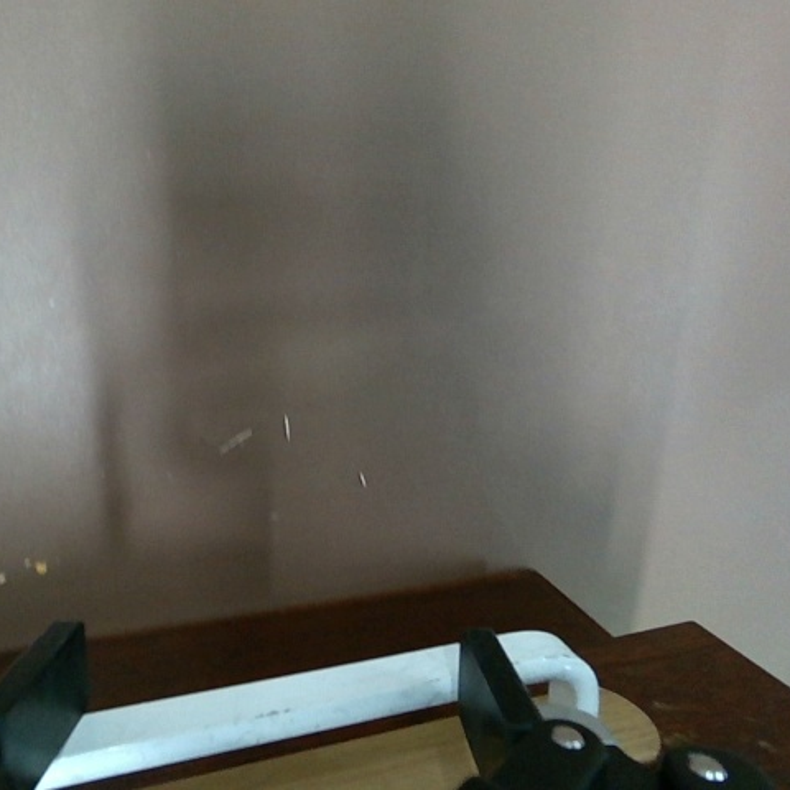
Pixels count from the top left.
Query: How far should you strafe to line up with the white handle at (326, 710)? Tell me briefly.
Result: For the white handle at (326, 710): 1.4 cm to the right.
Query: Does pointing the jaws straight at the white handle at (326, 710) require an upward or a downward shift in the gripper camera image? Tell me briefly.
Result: Down, in the camera frame.
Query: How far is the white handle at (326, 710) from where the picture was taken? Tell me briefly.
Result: About 16.1 cm.
